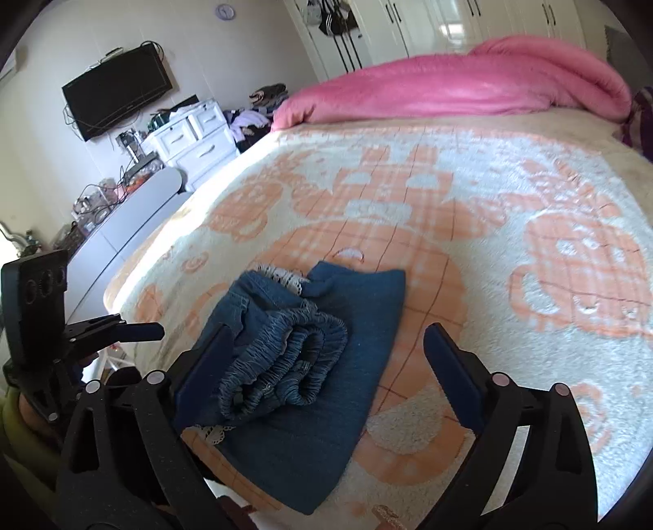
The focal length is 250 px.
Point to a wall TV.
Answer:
[118, 90]

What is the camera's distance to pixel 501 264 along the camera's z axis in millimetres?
221

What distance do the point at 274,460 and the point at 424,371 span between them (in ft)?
0.486

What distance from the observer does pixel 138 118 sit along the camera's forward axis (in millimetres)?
1187

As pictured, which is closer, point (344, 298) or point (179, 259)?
point (344, 298)

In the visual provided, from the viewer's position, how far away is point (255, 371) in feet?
0.570

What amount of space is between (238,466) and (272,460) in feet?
0.134

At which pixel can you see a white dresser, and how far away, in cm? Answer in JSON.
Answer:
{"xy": [196, 139], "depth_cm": 137.7}

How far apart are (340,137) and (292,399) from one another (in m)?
0.665

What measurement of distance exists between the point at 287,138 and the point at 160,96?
1441 mm

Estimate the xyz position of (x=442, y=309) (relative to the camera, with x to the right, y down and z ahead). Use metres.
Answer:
(0.111, 0.048, 0.217)

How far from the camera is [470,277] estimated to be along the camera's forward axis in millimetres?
228

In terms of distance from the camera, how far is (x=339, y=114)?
771 mm

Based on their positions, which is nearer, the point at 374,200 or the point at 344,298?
the point at 344,298

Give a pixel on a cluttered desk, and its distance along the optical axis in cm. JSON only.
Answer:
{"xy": [123, 212], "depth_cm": 102.1}

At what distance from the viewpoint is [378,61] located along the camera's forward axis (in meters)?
1.955

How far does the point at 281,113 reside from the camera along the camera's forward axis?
0.933 metres

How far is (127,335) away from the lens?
17.7cm

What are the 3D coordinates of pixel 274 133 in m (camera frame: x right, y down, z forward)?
(-0.234, -0.578, 1.027)

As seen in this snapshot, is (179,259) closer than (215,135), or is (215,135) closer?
(179,259)
